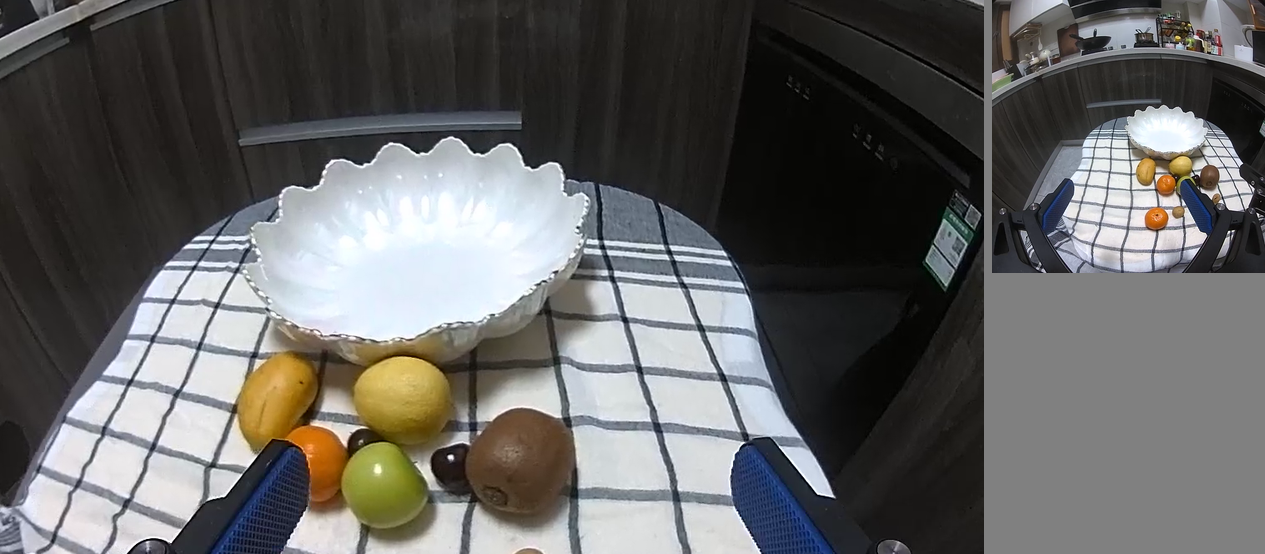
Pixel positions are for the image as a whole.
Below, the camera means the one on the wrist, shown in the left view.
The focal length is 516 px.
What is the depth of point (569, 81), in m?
0.855
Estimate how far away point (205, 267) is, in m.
0.467
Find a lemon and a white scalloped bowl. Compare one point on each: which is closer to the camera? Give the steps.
Lemon: pixel (403, 398), depth ≈ 29.0 cm
White scalloped bowl: pixel (420, 252), depth ≈ 46.9 cm
Compare the depths: 29.0 < 46.9
Closer to the camera: lemon
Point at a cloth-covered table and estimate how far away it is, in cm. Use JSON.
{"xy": [661, 352], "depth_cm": 37.6}
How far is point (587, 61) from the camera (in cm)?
82.9
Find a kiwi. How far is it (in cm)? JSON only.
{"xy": [519, 460], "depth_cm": 25.6}
